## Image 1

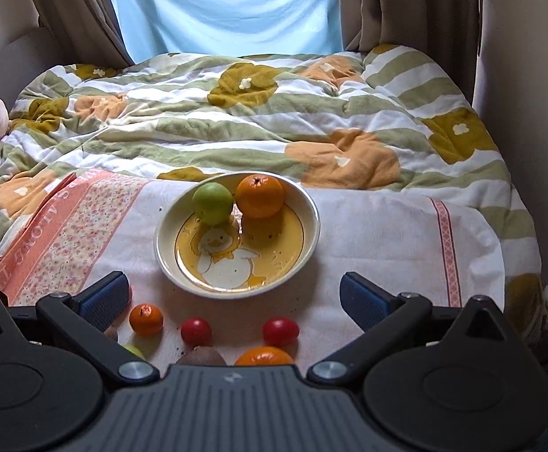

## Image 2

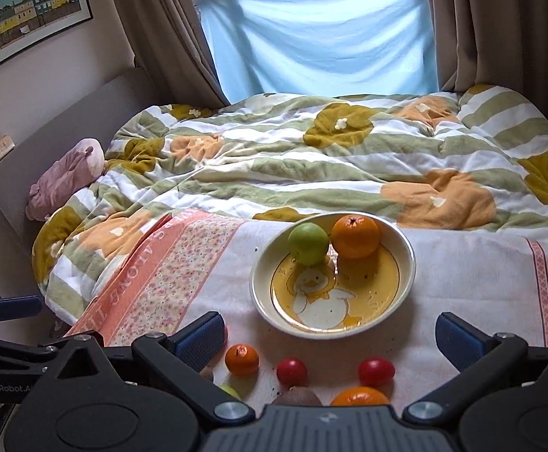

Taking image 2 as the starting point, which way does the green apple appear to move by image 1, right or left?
Left
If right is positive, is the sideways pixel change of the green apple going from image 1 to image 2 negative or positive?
Positive
